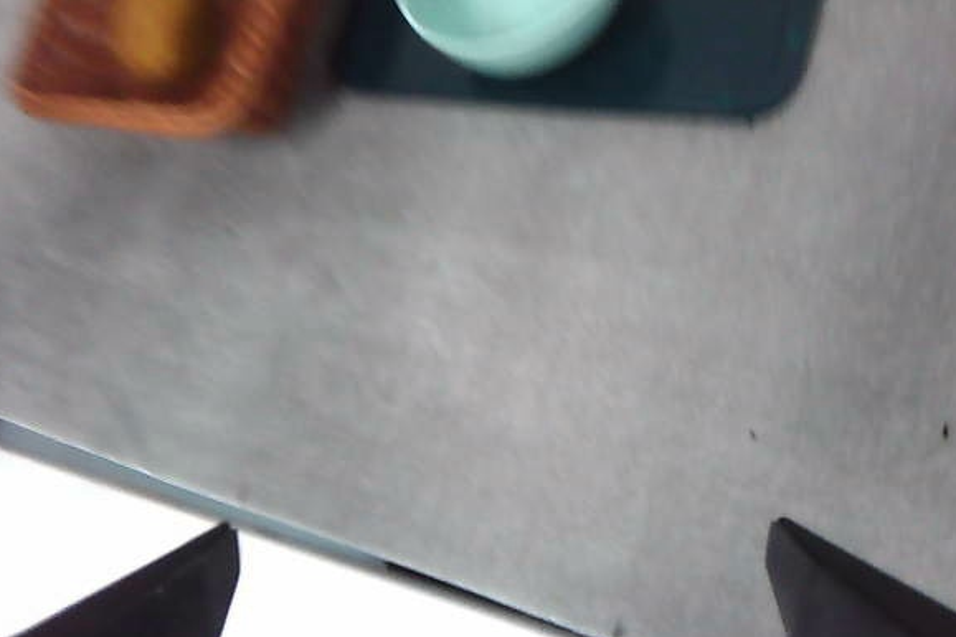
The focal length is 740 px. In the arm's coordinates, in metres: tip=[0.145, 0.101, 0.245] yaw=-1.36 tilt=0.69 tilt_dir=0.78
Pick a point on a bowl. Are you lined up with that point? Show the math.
Bowl: pixel (507, 12)
Where the gripper would land if lowered vertically: (710, 526)
Gap right in the picture ≈ -0.095 m
Gap up in the picture ≈ 0.272 m
Picture right, in the arm's axes = (cos(yaw), sin(yaw)) = (cos(-1.36), sin(-1.36)) = (0.209, -0.978)
Picture up, in the arm's axes = (-sin(yaw), cos(yaw)) = (0.978, 0.209)
Move = gap right × picture right + gap up × picture up = -0.095 × (0.209, -0.978) + 0.272 × (0.978, 0.209) = (0.246, 0.150) m
Goal = tip + move = (0.145, 0.101) + (0.246, 0.150) = (0.391, 0.251) m
Distance to move = √(0.246² + 0.150²) = 0.288 m
Lined up (within 0.02 m)? 0.288 ≥ 0.02, so no
